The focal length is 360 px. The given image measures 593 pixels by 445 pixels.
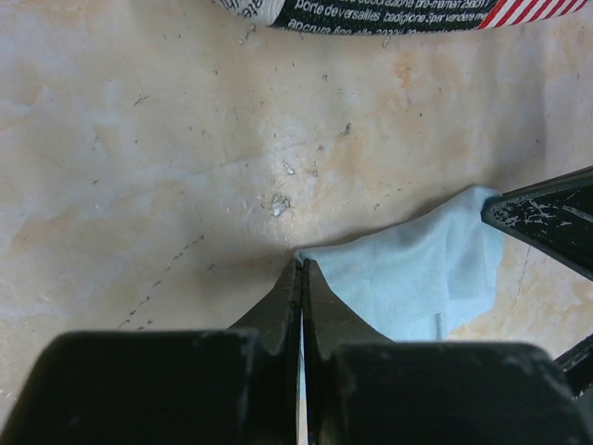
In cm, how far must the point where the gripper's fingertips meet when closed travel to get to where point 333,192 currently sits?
3.5

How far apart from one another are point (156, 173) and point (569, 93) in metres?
0.24

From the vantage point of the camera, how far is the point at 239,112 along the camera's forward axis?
13.4 centimetres

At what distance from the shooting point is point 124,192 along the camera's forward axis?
0.398ft

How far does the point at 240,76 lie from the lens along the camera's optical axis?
13.2cm

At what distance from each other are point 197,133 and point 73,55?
0.140 feet

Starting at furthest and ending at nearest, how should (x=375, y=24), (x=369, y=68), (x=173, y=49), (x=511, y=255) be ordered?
(x=511, y=255) → (x=369, y=68) → (x=173, y=49) → (x=375, y=24)

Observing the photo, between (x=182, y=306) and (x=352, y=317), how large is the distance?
0.07 metres

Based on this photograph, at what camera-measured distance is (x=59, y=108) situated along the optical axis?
0.11 m

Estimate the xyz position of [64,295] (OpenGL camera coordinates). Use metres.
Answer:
(-0.078, -0.024, -0.118)

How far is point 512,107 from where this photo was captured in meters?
0.20

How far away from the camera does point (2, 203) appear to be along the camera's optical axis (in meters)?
0.11

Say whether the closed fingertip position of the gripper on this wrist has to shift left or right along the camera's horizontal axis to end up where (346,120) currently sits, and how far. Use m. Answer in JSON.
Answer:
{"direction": "right", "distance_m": 0.018}

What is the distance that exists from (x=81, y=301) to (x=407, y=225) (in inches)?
5.44

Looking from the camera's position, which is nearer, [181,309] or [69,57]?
[69,57]

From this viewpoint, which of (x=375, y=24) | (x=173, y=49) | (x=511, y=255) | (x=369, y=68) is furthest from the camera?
(x=511, y=255)

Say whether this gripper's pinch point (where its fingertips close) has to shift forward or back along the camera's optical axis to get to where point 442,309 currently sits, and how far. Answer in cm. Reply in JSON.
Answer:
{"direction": "forward", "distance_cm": 4.1}

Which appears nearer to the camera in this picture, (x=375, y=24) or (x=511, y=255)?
(x=375, y=24)

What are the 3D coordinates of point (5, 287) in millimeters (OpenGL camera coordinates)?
(-92, -20, -111)

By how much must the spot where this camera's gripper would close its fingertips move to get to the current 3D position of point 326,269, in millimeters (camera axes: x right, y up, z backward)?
(10, -1, -7)

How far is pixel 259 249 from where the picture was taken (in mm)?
146

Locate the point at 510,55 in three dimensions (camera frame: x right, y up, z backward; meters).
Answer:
(0.111, 0.089, -0.189)

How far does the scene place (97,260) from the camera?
12.1 centimetres

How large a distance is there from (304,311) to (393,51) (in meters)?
0.12

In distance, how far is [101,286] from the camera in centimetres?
12.3

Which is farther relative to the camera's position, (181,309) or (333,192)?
(333,192)

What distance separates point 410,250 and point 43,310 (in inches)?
5.81
